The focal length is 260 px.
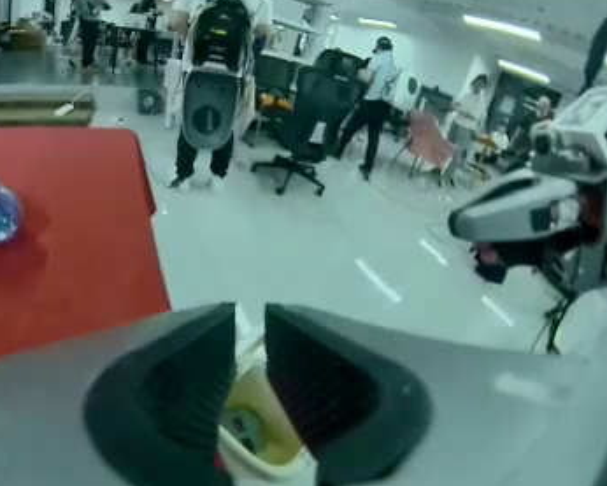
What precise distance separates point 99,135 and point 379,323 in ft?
4.713

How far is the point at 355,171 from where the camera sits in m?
2.982

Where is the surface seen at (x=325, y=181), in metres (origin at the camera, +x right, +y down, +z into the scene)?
(0.221, -0.581, 2.520)

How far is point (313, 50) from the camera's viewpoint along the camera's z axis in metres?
3.133

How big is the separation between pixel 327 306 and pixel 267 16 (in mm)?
1609

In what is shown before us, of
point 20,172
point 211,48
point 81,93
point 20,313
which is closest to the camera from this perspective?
point 20,313

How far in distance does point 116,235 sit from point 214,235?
1206 mm

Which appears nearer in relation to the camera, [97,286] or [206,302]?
[97,286]

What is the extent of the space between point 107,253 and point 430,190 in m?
3.616

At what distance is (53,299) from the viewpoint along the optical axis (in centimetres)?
19.5

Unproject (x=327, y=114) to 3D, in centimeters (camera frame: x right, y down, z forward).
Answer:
(19.1, -87.2, 170.3)

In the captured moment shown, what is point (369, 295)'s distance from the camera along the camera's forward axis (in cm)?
154.3

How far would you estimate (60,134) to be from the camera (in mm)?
379

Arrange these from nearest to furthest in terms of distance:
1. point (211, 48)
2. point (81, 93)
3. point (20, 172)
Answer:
1. point (20, 172)
2. point (211, 48)
3. point (81, 93)

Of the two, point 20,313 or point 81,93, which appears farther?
point 81,93

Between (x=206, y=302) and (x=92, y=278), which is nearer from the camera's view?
(x=92, y=278)

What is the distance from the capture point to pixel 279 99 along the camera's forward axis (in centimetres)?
249.0

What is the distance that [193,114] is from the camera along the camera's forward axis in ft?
4.155

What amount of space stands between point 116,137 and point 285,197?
163.2 centimetres

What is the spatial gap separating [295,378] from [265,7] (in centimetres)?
165.9

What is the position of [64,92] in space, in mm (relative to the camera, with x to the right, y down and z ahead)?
(-2451, -1454, 1712)

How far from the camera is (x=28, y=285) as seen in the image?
18.7 centimetres

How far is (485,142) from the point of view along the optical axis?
375.4cm
